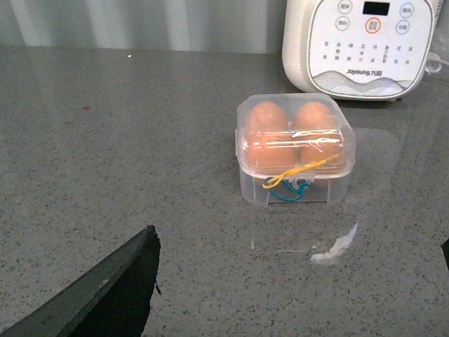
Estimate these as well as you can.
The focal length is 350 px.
The span of the box from edge to edge is 99 millimetres.
The camera is separated from the box by 280 millimetres.
